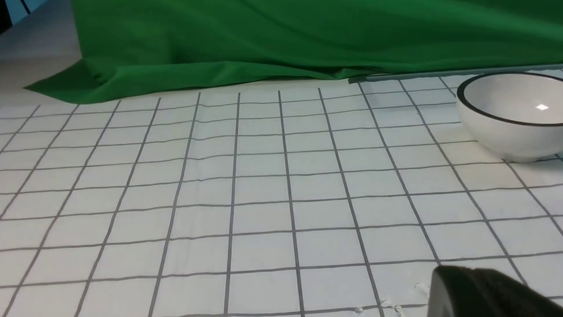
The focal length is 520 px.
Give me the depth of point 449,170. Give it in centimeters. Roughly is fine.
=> I'd estimate 45cm.
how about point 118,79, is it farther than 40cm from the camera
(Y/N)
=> Y
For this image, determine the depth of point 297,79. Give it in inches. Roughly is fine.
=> I'd estimate 25in.
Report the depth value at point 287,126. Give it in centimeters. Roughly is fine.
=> Its depth is about 53cm.
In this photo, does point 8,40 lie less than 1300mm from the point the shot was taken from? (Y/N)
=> Y
